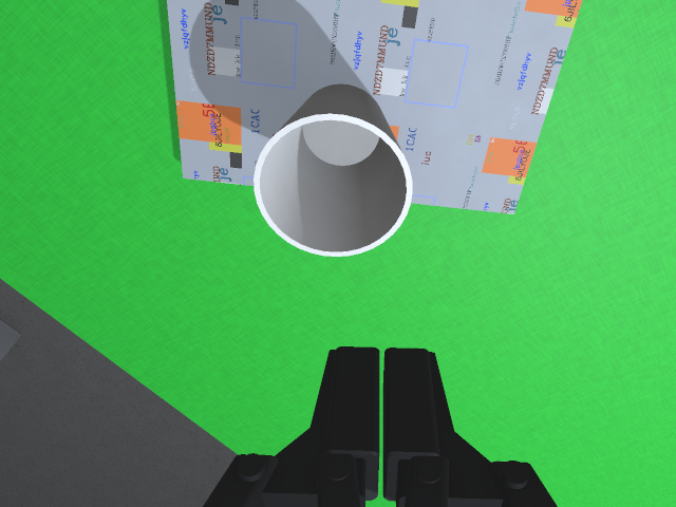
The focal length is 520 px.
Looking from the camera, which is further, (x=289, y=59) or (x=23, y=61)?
(x=23, y=61)

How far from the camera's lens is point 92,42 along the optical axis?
0.33 m

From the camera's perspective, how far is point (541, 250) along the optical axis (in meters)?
0.39

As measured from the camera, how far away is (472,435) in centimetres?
52.4

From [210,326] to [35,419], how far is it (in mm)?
1421

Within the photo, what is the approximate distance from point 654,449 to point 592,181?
34.1 centimetres

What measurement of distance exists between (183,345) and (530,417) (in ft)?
1.12

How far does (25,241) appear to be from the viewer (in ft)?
1.36

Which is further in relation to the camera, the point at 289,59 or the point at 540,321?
the point at 540,321

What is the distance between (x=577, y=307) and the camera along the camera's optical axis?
1.389 feet

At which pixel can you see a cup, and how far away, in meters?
(334, 175), 0.330 meters

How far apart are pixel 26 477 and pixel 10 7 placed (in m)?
1.86

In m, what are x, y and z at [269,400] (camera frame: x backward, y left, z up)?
(-0.508, 0.066, -0.144)

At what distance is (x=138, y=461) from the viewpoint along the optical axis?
1.66 meters

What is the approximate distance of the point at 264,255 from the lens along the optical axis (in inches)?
16.15

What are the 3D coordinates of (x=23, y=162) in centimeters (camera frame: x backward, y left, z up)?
(-37.7, 22.1, 6.4)

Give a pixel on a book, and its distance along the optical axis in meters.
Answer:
(400, 53), 0.301 meters

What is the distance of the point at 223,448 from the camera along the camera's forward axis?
1.61 meters
